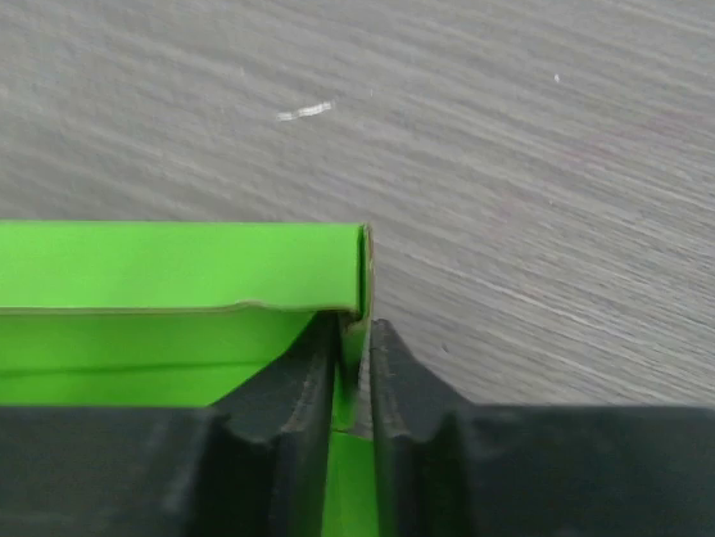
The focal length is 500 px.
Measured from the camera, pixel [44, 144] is 21 cm away.
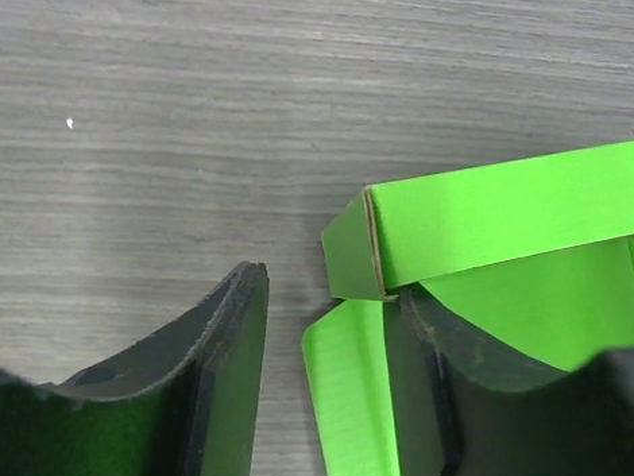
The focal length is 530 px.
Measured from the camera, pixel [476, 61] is 21 cm away.
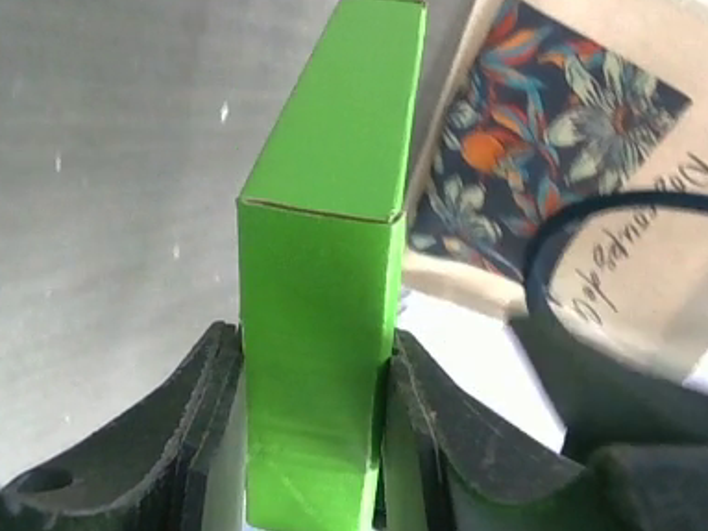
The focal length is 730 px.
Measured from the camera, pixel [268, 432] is 14 cm away.
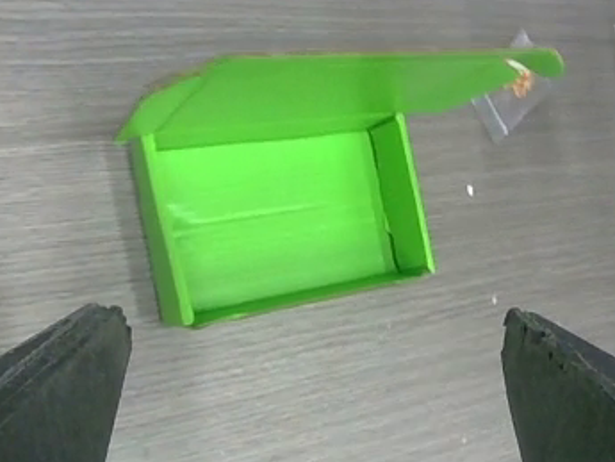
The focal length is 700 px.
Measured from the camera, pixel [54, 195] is 29 cm away.
